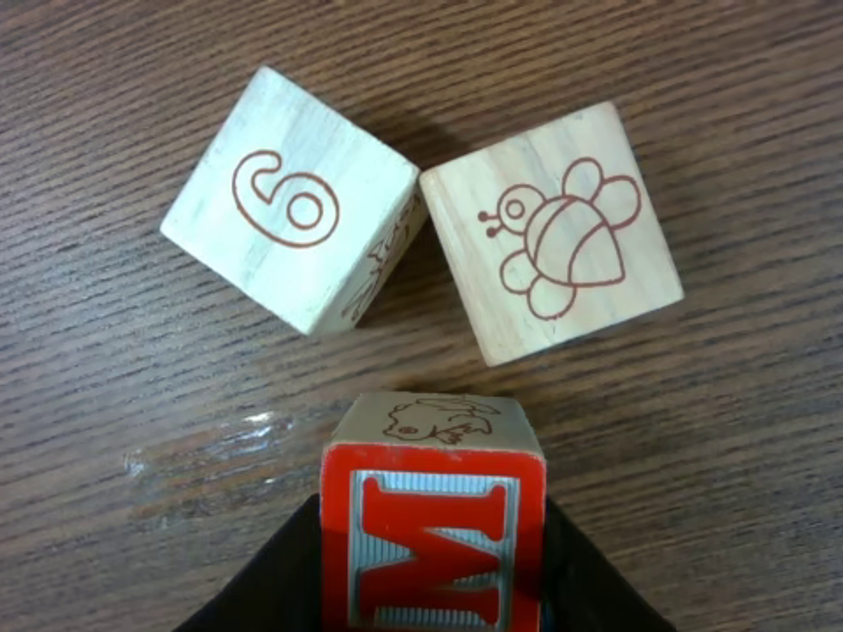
In the frame, is the bee cube located at column 552, row 232 left or right of the gripper jaws? Format: JSON -> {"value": "right"}
Considering the location of the bee cube located at column 552, row 232, what displacement along the camera's left/right, up/down and forward/back would the red-M cube located at column 436, row 501 need to reach it? I need it in mm. Roughly is fine. Count right and up and forward as positive. Format: JSON -> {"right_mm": 16, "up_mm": 37, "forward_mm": 4}
